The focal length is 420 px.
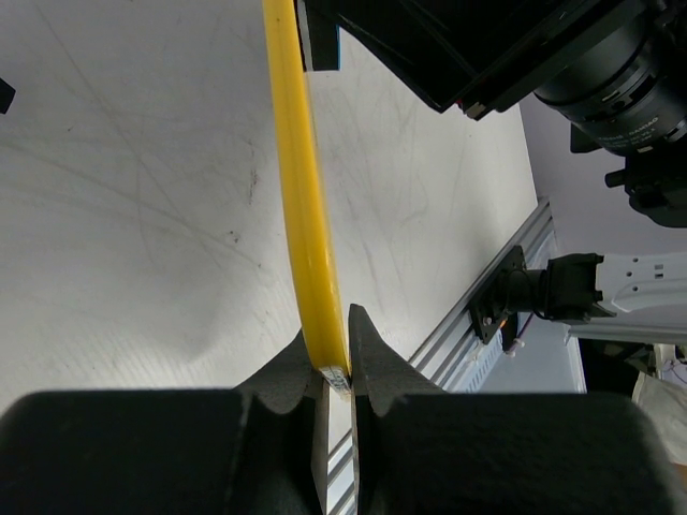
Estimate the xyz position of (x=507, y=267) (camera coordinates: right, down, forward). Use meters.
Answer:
(0.246, 0.005, 0.641)

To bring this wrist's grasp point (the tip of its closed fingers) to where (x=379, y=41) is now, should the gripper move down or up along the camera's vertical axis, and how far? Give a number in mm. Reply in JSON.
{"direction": "up", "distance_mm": 113}

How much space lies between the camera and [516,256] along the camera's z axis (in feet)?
2.201

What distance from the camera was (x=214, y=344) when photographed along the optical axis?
0.286 m

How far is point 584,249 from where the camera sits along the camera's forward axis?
0.845 metres

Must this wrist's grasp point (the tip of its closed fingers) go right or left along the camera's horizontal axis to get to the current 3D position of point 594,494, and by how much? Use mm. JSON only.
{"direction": "right", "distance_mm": 19}

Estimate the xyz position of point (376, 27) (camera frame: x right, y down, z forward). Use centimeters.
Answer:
(1.2, -9.8, 17.3)

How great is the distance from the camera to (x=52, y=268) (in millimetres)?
217

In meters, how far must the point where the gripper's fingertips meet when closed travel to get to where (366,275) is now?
0.260

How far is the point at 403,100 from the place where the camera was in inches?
18.23

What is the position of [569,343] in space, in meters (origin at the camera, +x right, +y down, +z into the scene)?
(0.482, 0.172, 0.903)

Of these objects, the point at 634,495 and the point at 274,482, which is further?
the point at 274,482

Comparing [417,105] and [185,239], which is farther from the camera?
[417,105]

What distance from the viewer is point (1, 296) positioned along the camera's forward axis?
202mm

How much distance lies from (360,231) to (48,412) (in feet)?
1.228

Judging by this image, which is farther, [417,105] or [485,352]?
[485,352]

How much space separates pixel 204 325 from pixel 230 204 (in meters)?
0.086

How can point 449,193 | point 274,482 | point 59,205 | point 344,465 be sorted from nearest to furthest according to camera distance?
1. point 274,482
2. point 59,205
3. point 344,465
4. point 449,193

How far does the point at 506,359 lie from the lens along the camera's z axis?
655 mm

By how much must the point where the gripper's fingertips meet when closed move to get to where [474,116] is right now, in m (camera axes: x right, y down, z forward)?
(0.063, -0.087, 0.049)

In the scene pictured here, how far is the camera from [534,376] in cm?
74.4

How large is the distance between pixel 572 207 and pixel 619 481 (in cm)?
90.6

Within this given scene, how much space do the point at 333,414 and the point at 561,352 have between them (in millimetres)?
673

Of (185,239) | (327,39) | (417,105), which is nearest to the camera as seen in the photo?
(327,39)

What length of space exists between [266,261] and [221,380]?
9.1 centimetres

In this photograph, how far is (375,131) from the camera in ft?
1.393

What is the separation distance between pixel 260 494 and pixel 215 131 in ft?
0.929
